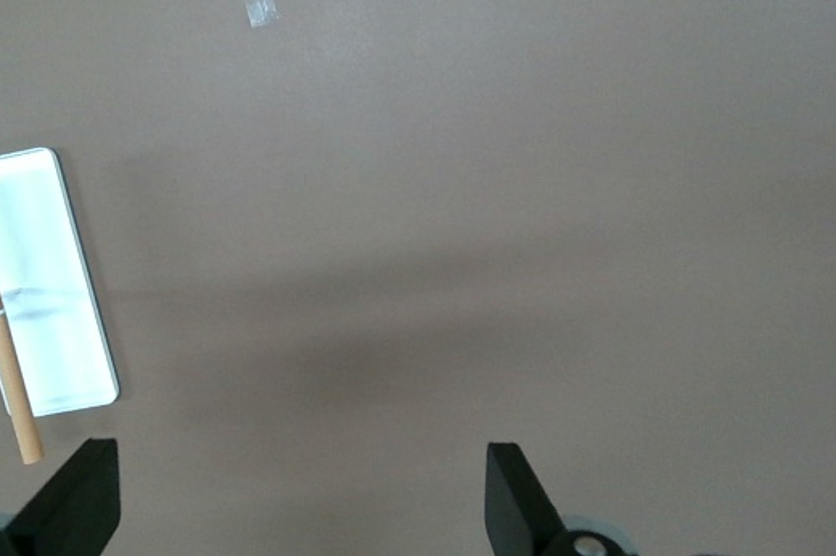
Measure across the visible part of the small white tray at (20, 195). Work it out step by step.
Physical size ≈ 24.4 cm
Opposite edges: (7, 154), (80, 409)
Apparent size = sqrt((80 - 7)^2 + (409 - 154)^2) = 265 px
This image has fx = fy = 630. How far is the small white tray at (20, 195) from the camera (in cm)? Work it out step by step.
Depth = focal length * physical size / apparent size = 630 * 24.4 / 265 = 58.0 cm
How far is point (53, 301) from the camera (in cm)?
57.0
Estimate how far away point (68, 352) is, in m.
0.576
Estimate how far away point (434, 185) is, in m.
0.547
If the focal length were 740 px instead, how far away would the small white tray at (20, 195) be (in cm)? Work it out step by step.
Depth = focal length * physical size / apparent size = 740 * 24.4 / 265 = 68.1 cm
